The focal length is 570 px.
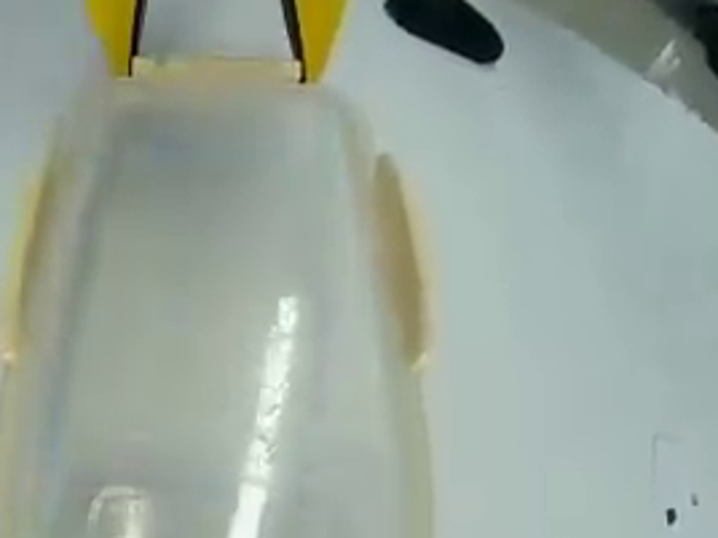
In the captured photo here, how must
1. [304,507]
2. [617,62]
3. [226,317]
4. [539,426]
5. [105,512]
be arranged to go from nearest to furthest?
[105,512] < [304,507] < [226,317] < [539,426] < [617,62]

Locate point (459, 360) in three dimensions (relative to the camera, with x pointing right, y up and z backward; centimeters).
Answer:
(5.2, -4.4, -28.3)

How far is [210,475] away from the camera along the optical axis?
168 mm

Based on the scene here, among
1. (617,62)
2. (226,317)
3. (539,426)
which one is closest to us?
(226,317)

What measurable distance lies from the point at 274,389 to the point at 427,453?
94mm

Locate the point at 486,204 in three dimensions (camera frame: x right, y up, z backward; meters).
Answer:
(0.081, 0.041, -0.350)

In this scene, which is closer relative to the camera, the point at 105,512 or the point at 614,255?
the point at 105,512

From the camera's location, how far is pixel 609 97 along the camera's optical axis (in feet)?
1.72

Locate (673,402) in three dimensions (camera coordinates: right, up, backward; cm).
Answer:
(22.6, -8.1, -34.3)

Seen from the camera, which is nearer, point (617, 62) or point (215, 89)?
point (215, 89)

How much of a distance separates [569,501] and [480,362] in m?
0.09

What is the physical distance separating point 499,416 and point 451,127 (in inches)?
7.73

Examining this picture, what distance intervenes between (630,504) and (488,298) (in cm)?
15.0

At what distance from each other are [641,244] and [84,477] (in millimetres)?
415

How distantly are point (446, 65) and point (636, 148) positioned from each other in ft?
0.71

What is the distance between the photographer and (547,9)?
2.44m

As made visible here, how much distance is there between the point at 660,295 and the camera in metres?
0.39

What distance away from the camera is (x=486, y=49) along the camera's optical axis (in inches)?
16.98

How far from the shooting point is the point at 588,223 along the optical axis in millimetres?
390

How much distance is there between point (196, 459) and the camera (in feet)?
0.56

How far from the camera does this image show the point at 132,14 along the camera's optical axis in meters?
0.17

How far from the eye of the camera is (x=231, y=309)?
196 millimetres

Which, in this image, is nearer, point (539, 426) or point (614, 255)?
point (539, 426)
